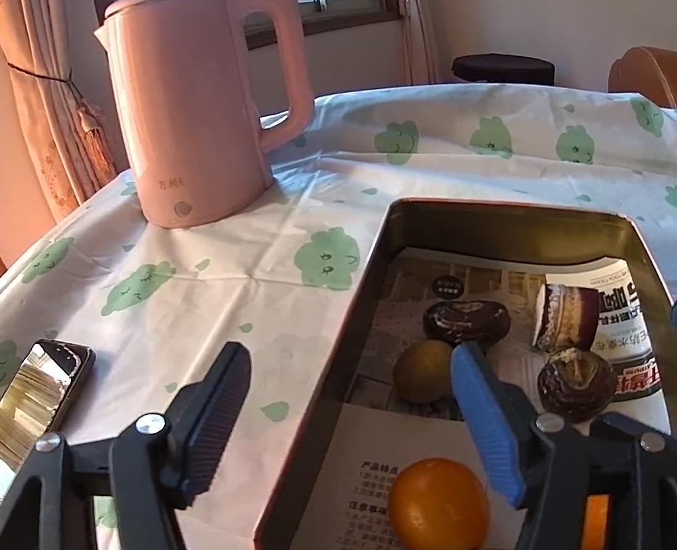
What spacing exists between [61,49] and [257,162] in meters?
0.689

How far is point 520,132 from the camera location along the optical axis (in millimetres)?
331

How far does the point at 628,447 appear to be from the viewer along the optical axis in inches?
2.51

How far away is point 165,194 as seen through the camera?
1.013 ft

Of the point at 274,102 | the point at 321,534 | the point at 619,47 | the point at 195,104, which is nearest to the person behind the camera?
the point at 321,534

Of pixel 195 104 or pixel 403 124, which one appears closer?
pixel 195 104

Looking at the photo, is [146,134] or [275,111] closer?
[146,134]

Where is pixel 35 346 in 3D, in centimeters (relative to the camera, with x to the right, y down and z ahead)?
(-22.9, 5.8, 21.4)

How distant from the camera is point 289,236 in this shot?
286 mm

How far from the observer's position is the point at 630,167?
0.962ft

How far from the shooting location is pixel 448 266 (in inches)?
8.91

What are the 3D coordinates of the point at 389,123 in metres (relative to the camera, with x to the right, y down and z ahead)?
(0.053, -0.156, 0.365)

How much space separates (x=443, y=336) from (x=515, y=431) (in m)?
0.090

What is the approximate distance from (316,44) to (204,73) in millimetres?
1398

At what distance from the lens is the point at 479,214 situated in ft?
0.683

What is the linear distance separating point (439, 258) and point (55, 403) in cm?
25.9

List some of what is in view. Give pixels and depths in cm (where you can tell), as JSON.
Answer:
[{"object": "sliced roll", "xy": [563, 317], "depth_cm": 14.8}, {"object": "pink kettle", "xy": [200, 101], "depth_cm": 27.7}, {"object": "phone", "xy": [26, 421]}, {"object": "yellow-green fruit", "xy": [423, 372], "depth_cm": 14.8}, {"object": "metal tin", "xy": [361, 298], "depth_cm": 16.8}]

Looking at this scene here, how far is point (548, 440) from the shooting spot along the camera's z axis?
0.068m
